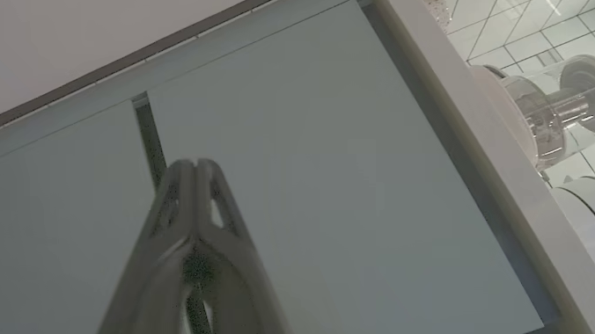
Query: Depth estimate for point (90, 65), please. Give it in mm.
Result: About 694 mm
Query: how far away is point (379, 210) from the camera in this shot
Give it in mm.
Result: About 591 mm
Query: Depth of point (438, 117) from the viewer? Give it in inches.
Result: About 24 in
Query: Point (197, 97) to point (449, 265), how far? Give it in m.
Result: About 0.42 m
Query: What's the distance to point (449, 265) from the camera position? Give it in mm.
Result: About 566 mm
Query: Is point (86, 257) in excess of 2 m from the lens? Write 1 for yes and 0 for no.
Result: 0
